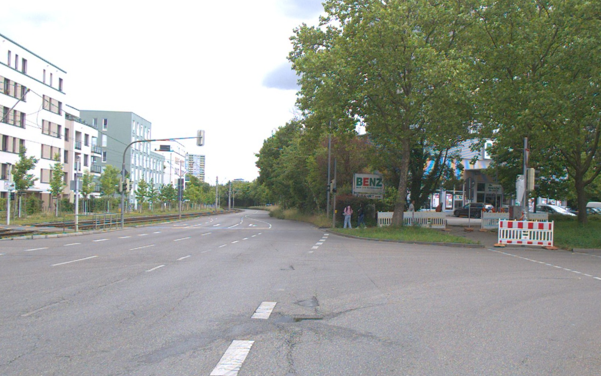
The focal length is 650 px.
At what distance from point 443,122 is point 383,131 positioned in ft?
11.1

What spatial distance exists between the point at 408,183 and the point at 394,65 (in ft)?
41.5

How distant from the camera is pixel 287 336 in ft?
24.6

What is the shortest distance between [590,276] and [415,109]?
2020 centimetres

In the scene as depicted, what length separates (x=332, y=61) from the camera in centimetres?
3233

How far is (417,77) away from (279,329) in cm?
3038

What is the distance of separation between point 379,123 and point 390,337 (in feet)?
104

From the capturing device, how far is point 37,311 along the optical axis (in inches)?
363

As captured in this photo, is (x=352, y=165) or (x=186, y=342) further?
(x=352, y=165)

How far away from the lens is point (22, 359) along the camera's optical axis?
630cm

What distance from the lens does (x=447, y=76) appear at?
29.1 metres

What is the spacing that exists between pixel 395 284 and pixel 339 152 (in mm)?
35831

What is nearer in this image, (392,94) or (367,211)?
(392,94)

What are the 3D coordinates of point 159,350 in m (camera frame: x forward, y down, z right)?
(6.58, 1.57, -1.44)

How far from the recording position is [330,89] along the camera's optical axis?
3229cm

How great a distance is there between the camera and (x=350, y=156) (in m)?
50.3

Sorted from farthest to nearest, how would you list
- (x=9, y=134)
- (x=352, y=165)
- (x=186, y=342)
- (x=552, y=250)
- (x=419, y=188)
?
(x=9, y=134)
(x=352, y=165)
(x=419, y=188)
(x=552, y=250)
(x=186, y=342)

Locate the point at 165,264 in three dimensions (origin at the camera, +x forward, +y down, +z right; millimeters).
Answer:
(16385, 1833, -3406)

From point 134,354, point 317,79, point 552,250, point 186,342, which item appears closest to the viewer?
point 134,354

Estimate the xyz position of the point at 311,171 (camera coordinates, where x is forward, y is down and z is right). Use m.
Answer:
(50.29, -1.20, 0.85)

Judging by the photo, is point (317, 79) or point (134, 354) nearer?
point (134, 354)

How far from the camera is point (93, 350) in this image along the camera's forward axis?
21.7ft

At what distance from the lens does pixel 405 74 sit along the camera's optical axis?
118 ft
